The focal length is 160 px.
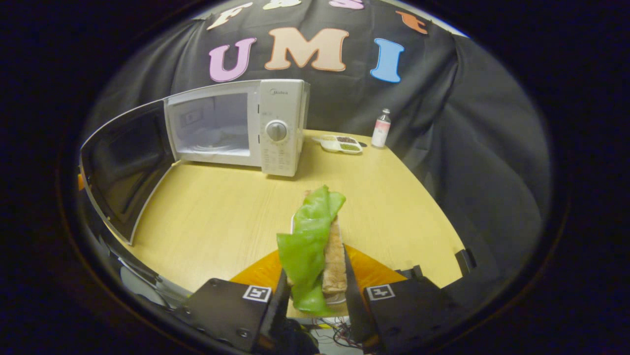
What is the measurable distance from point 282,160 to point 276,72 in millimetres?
536

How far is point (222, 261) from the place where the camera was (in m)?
0.185

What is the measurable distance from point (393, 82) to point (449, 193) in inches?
28.23

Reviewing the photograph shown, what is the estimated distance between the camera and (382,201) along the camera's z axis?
351 millimetres

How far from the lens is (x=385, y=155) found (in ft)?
1.925

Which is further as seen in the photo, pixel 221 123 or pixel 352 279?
pixel 221 123

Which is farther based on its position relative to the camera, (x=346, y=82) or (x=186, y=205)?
(x=346, y=82)

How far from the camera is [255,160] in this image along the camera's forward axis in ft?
1.241

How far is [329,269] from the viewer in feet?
0.311

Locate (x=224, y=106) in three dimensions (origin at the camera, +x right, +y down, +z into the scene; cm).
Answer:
(-22.7, -20.7, 30.2)

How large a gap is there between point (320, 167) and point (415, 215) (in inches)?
11.53

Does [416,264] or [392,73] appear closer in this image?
[416,264]

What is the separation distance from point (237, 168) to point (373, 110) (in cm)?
65.1

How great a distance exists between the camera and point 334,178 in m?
0.410

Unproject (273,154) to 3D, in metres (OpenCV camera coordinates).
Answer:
(-0.094, -0.066, 0.333)

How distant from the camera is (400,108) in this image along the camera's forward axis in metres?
0.629

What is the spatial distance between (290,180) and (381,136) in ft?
1.439

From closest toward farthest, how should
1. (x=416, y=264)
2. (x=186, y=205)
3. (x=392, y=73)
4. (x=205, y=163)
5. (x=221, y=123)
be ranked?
(x=416, y=264) → (x=186, y=205) → (x=221, y=123) → (x=205, y=163) → (x=392, y=73)

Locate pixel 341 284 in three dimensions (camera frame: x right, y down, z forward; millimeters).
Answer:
(16, 77, 82)

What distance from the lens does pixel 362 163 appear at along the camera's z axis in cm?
49.8

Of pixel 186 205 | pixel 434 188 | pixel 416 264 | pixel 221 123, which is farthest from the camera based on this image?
pixel 434 188

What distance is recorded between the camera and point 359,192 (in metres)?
0.374

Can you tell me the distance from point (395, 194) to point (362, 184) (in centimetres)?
9.6
